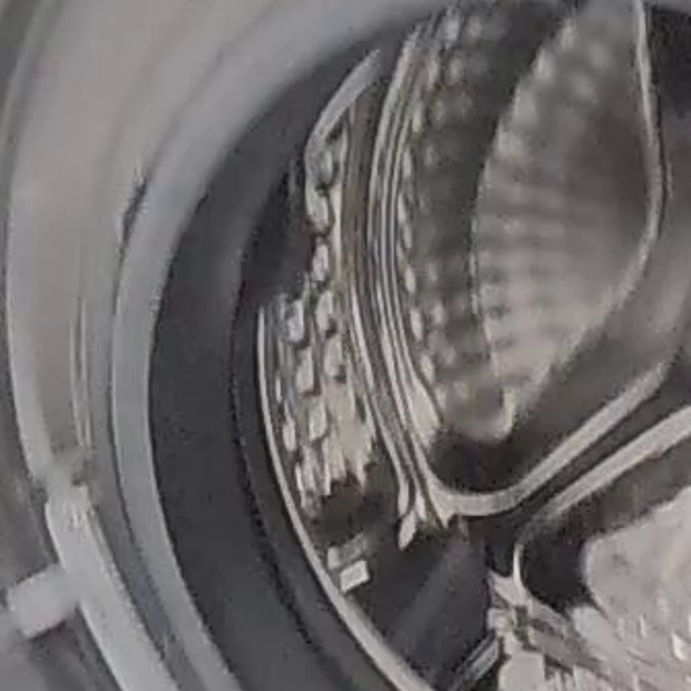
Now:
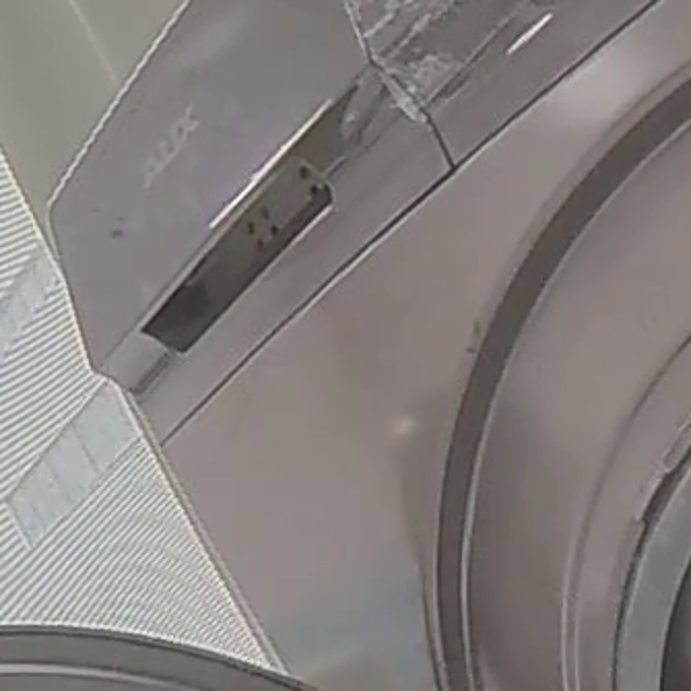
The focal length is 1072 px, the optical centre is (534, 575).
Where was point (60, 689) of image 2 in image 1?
out of view
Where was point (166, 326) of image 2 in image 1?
out of view
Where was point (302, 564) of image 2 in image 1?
out of view
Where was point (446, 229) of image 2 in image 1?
out of view
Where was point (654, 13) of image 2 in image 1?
out of view
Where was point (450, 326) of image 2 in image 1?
out of view
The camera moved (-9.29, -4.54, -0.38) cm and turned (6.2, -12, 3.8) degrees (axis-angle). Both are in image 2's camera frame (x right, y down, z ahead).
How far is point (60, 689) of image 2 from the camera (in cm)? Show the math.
Match in image 1: out of view, so can't triangulate
Depth by eye ≈ 33.4 cm
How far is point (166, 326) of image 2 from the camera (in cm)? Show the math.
Match in image 1: out of view, so can't triangulate
Depth by eye ≈ 40.6 cm
